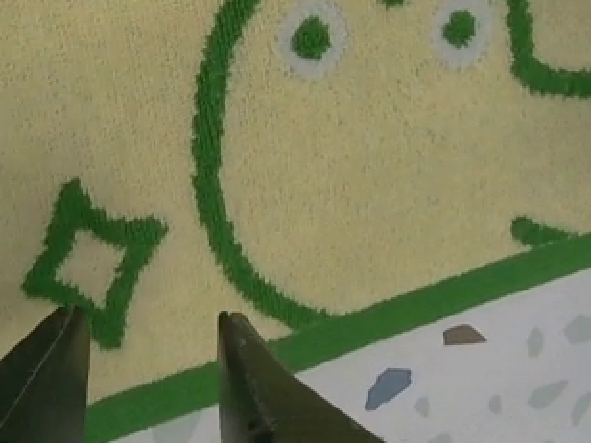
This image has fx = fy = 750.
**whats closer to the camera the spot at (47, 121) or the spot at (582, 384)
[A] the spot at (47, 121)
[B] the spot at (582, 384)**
[A] the spot at (47, 121)

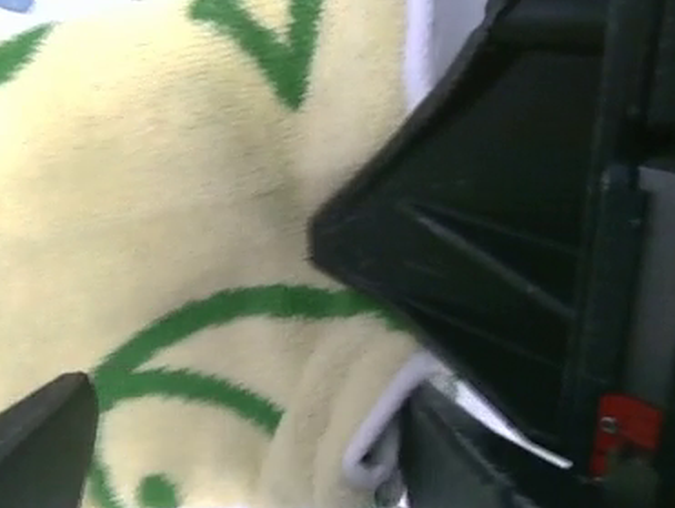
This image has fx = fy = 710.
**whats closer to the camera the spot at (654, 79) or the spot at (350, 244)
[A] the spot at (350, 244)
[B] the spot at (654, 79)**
[B] the spot at (654, 79)

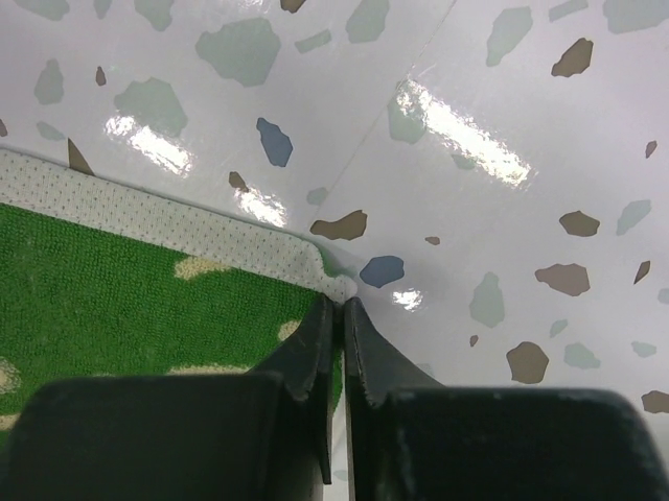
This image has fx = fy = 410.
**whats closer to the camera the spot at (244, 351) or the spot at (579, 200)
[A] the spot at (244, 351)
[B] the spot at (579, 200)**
[B] the spot at (579, 200)

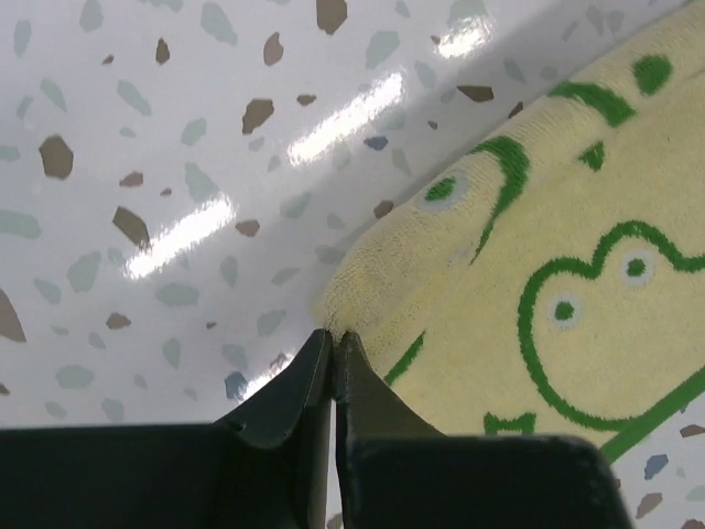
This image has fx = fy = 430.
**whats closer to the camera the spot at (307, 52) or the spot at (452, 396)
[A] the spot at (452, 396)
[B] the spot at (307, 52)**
[B] the spot at (307, 52)

